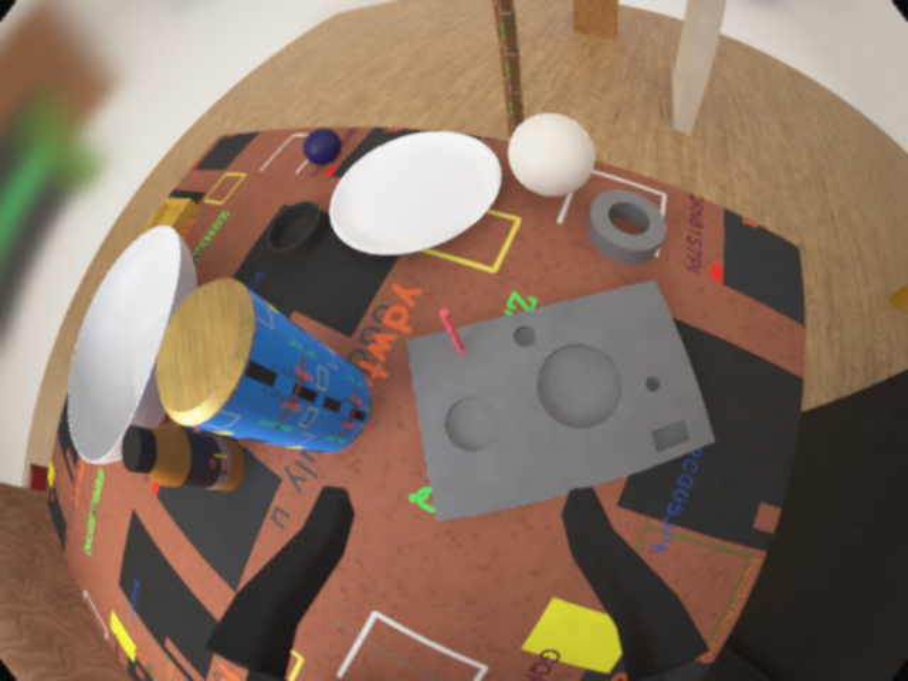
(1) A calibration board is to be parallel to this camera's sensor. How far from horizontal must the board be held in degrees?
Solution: approx. 24°
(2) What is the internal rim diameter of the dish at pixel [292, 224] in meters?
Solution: approx. 0.053 m
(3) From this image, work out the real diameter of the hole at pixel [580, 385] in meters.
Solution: approx. 0.052 m
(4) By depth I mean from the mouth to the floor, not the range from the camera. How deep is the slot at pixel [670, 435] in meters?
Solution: approx. 0.006 m
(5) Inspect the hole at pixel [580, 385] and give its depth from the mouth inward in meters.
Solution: approx. 0.005 m
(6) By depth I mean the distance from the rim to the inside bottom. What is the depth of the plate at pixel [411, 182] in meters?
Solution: approx. 0.009 m
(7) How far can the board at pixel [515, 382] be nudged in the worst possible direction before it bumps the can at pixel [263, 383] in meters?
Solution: approx. 0.030 m
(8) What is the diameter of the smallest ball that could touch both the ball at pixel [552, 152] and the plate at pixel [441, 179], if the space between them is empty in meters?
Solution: approx. 0.013 m
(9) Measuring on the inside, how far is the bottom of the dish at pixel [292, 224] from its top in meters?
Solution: approx. 0.015 m
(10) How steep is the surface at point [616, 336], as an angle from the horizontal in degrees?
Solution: approx. 0°
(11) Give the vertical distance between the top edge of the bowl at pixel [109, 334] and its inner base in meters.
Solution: approx. 0.069 m
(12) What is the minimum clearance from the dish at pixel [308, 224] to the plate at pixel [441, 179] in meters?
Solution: approx. 0.008 m
